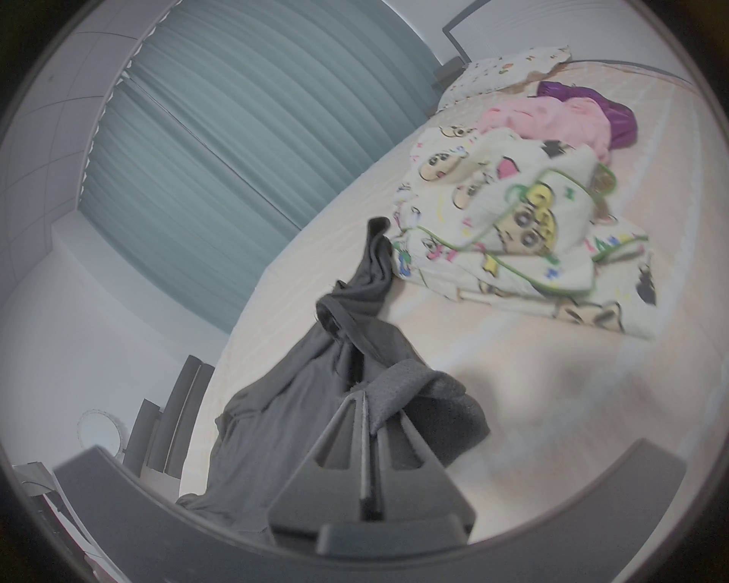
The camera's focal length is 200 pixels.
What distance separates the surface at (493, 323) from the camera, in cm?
Close to 13.0 cm.
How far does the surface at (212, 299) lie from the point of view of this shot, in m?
The depth is 1.819 m.
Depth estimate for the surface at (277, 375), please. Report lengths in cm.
It's 26.3 cm away.
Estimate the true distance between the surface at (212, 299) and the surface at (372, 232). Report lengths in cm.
Straight line: 230.8 cm.
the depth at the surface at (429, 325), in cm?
Somewhere near 17.0 cm.
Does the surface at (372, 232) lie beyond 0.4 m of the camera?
no
